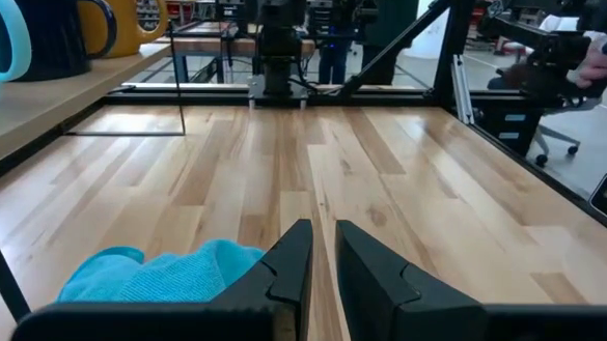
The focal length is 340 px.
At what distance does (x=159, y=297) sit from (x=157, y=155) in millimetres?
346

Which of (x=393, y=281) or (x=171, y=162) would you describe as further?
(x=171, y=162)

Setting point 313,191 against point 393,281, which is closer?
point 393,281

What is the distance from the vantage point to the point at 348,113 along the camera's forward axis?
2.300 ft

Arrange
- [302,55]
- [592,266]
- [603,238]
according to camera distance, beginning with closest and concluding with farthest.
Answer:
[592,266]
[603,238]
[302,55]

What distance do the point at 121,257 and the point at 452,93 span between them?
0.71 meters

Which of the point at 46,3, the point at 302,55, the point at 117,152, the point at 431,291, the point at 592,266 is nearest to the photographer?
the point at 431,291

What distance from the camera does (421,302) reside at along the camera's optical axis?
58 millimetres

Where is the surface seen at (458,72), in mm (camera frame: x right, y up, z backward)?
(320, 204, -704)

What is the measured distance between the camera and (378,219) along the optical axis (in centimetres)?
37.7

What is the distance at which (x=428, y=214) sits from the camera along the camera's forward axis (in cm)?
38.9

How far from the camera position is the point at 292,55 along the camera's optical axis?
2.279 feet

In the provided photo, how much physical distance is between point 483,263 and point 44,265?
407 millimetres

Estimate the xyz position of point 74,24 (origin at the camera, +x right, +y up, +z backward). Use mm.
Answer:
(-215, 137, -311)

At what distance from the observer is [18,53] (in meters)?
0.20

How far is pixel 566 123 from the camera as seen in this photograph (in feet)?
10.97

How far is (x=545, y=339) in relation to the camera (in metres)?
0.04

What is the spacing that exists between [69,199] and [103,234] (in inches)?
3.76

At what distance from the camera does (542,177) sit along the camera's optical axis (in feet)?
1.57

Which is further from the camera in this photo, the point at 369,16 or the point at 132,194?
the point at 369,16

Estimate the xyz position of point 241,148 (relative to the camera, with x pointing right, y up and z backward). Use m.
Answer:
(-0.099, 0.034, -0.533)

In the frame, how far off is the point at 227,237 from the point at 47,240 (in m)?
0.18

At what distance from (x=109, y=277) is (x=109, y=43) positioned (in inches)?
8.91
